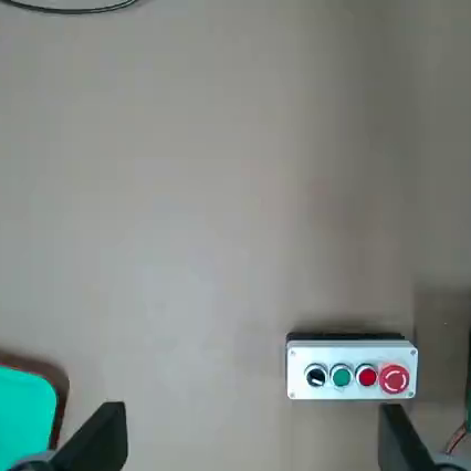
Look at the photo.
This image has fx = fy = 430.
The white control box width? No need to be exact. Answer in a sentence. Answer: In reality, the white control box is 8 centimetres wide.
Length of the white control box (longest side)? No need to be exact. Answer in a sentence. Answer: The estimated length of the white control box is 17 centimetres.
Does the red button at <393, 376> measure less than 7 centimetres from side to side? Answer: Yes.
Find the distance between the white control box and the camera. No need to be exact. Answer in a sentence. Answer: The white control box is at a depth of 56 centimetres.
The red button at <393, 376> is how far from the camera? No need to be exact. Answer in a sentence. Answer: The camera's distance to the red button at <393, 376> comes out to 55 centimetres.
